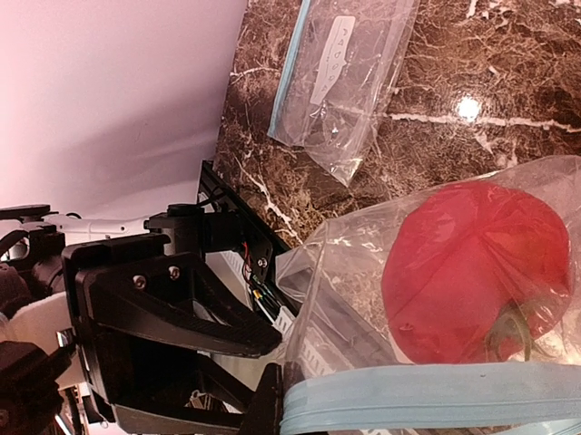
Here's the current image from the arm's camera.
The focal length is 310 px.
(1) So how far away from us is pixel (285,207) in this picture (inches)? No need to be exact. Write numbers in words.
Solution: sixteen inches
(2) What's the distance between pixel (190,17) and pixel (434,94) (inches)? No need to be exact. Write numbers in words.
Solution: eighteen inches
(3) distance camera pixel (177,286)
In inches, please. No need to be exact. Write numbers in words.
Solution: six inches
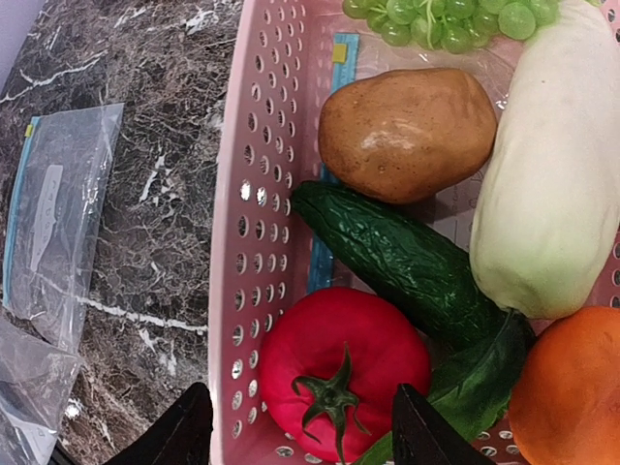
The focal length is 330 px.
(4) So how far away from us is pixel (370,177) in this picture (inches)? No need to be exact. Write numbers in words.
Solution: six inches
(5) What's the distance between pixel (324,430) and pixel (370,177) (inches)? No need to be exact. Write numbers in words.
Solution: four inches
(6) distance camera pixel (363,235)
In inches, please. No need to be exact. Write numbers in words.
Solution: six inches
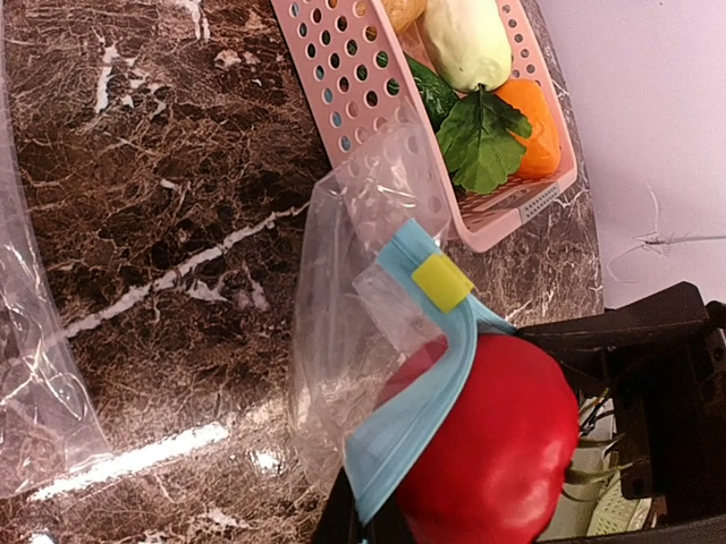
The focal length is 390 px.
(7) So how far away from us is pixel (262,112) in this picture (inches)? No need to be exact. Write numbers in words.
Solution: eight inches
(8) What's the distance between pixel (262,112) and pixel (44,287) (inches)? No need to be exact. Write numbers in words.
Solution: six inches
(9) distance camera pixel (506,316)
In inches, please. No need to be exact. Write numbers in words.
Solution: fourteen inches
